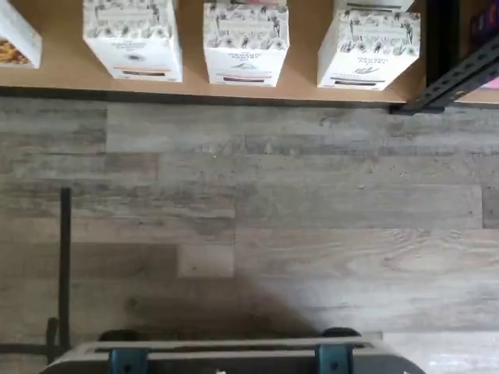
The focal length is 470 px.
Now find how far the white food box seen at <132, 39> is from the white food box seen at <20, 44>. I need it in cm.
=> 21.6 cm
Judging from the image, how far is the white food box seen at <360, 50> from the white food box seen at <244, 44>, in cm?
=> 16.7 cm
